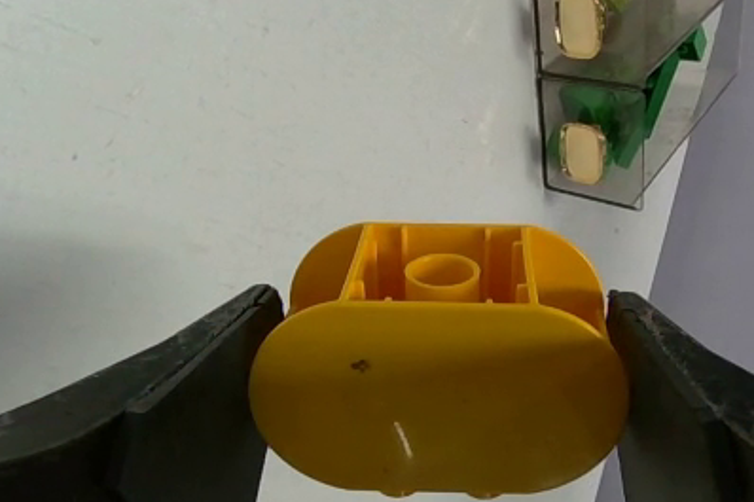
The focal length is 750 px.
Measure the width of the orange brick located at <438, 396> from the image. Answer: Approximately 5.7 cm.
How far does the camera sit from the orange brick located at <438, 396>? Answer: Around 11.7 cm.
